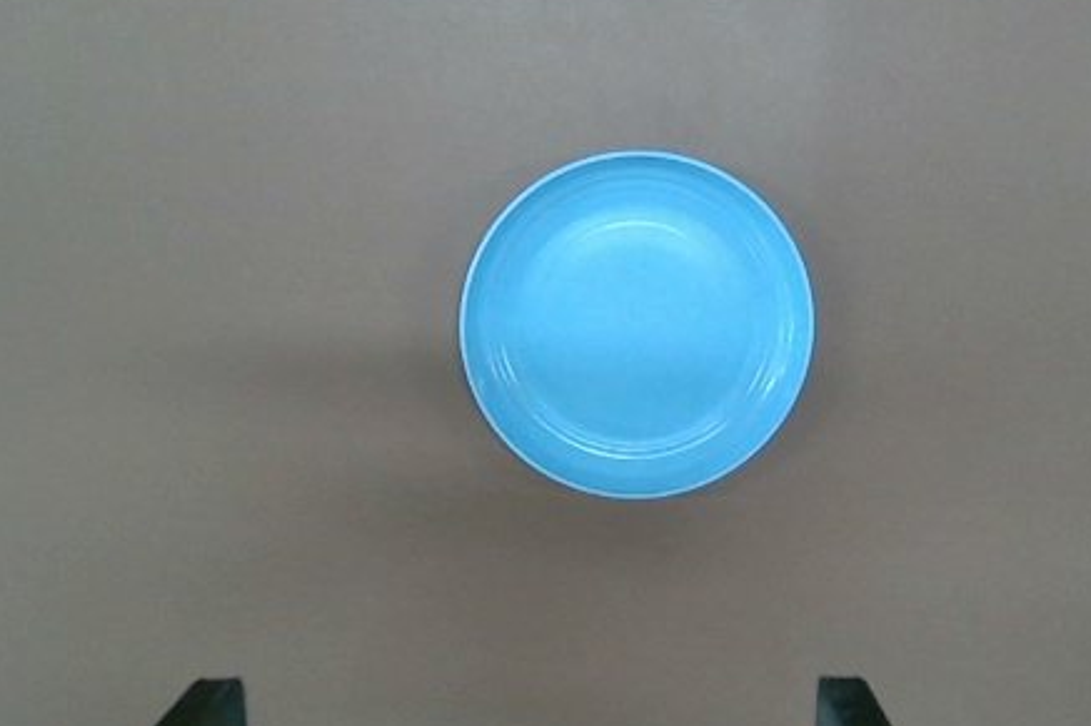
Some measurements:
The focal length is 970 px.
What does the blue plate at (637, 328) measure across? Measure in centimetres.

About 19.8 centimetres across.

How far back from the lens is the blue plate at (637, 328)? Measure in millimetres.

Close to 559 millimetres.

